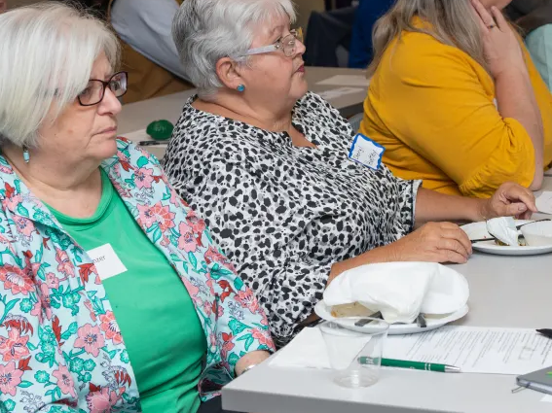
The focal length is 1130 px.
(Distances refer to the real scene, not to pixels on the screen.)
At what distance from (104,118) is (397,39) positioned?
1.09 m

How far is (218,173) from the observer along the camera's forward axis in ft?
6.89

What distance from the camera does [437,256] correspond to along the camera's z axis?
6.69ft

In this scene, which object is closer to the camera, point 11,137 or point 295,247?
point 11,137

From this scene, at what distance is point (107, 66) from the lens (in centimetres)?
185

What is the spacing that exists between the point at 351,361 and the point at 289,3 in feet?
3.33

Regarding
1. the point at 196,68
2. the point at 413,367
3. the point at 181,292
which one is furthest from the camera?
the point at 196,68

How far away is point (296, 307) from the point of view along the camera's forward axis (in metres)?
2.06

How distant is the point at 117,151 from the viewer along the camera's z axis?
76.5 inches

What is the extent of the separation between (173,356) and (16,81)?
524 mm

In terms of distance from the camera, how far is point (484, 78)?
8.84 feet

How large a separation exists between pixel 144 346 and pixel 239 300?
24 centimetres

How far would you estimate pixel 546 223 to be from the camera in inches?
85.5

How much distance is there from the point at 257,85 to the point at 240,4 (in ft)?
0.54

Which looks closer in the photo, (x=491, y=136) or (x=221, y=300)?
(x=221, y=300)

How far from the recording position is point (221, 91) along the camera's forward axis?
2270mm

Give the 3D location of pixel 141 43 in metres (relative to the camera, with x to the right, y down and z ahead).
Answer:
(-0.53, -0.65, 4.48)

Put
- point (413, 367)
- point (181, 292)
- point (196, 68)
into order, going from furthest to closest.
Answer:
point (196, 68)
point (181, 292)
point (413, 367)

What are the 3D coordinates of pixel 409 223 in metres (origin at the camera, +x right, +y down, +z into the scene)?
(0.31, 0.04, 2.63)

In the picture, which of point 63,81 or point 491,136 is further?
point 491,136

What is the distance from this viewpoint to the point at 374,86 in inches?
109

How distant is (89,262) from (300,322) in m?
0.40

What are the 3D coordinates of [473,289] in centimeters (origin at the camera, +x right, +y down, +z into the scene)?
(33, 14, 186)
